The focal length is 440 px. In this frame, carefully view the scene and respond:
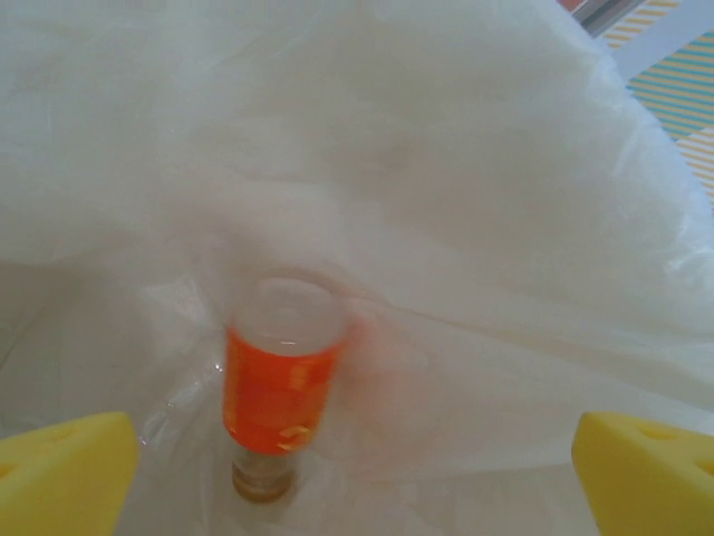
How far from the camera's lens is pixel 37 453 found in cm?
7.1

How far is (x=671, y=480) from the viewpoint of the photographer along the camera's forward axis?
6.7cm

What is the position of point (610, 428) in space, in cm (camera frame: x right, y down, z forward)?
(4.9, 3.0, 8.2)

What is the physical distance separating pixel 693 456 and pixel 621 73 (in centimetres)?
56.8

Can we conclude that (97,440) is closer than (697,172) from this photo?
Yes

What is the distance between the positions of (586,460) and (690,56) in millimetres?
537

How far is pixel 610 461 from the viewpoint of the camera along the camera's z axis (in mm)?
82

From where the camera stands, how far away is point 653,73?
1.575 ft

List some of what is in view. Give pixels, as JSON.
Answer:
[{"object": "white liner", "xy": [469, 180]}, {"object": "orange-labelled bottle", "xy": [280, 385]}]

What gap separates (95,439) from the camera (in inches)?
3.14

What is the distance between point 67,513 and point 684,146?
2.031 ft

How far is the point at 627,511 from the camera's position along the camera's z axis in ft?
0.254

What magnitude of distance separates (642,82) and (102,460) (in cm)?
61.1

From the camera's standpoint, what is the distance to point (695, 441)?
0.074m

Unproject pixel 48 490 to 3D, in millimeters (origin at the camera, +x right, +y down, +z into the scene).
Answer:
(-48, 35, 68)

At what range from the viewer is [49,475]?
0.068 m

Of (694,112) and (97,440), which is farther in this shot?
(694,112)
